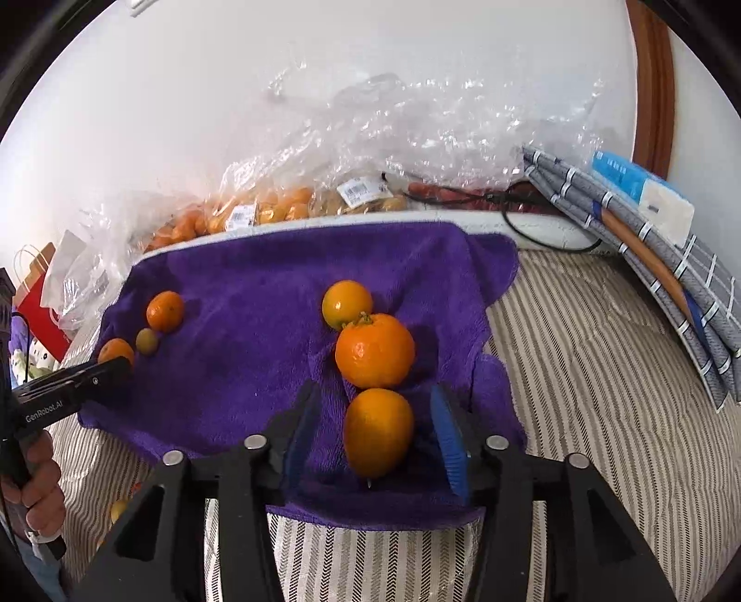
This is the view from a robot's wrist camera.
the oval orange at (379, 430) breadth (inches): 1.2
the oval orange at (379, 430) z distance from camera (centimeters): 11.2
